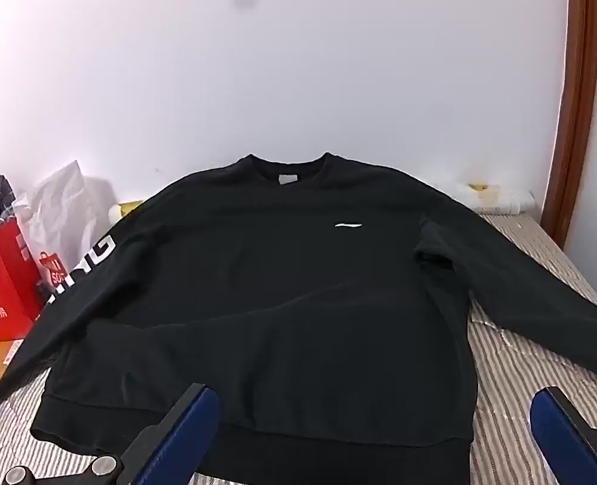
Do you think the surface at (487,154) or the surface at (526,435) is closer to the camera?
surface at (526,435)

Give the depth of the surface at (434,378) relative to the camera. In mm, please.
323

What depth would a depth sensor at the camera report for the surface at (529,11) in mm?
530

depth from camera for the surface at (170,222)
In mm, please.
678

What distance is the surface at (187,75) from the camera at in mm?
669

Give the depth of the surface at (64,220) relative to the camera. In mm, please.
711

